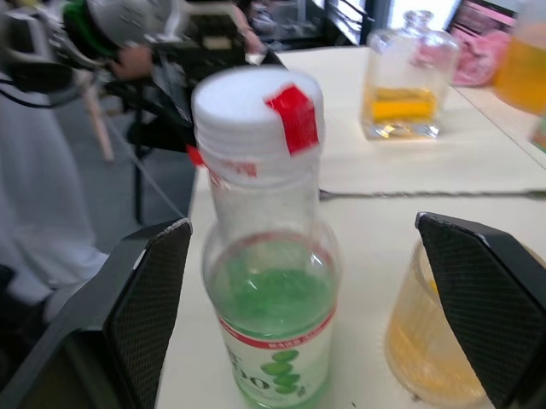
Depth-wise, the surface at (41, 167) or the surface at (223, 320): which comes first? the surface at (223, 320)
Which one is farther, camera-wise: the surface at (246, 355) or the surface at (84, 263)? the surface at (84, 263)
Determine whether the surface at (502, 285) or the surface at (397, 336) is closer to the camera. the surface at (502, 285)
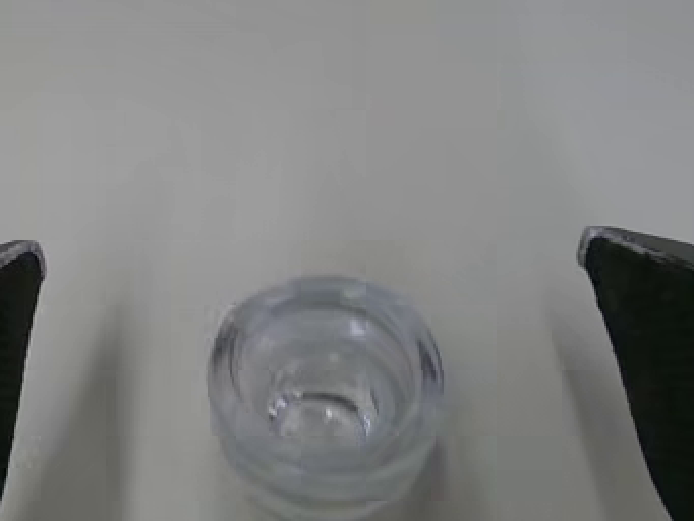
Depth-wise, the surface at (676, 346) or the surface at (300, 397): which comes first? the surface at (676, 346)
Which one is farther, camera-wise: the surface at (477, 507) or the surface at (7, 326)? the surface at (477, 507)
Determine whether the surface at (237, 210) or the surface at (98, 475) is closer to the camera. the surface at (98, 475)
